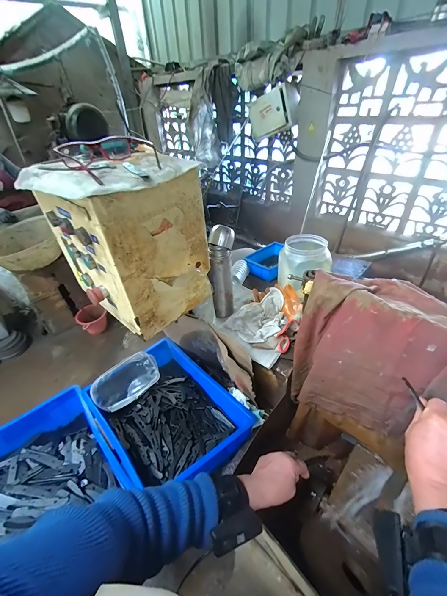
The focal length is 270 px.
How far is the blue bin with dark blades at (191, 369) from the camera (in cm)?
74.0
